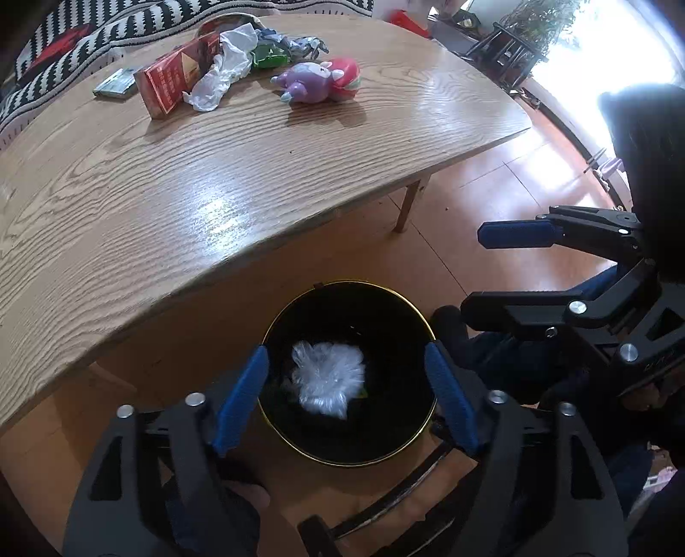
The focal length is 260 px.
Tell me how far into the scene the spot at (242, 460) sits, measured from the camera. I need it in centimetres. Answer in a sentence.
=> The camera is separated from the spot at (242, 460) by 42.7 centimetres.
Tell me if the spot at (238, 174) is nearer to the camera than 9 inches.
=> yep
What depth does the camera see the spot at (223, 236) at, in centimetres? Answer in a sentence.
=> Seen from the camera, the spot at (223, 236) lies at a depth of 13.8 centimetres.
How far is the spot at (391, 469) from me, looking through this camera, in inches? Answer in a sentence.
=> The spot at (391, 469) lies at roughly 18.9 inches from the camera.
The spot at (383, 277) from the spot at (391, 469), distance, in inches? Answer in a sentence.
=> The segment joining the spot at (383, 277) and the spot at (391, 469) has a length of 18.6 inches.
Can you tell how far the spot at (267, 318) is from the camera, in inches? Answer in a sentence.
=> Along the camera's viewing axis, the spot at (267, 318) is 21.8 inches out.
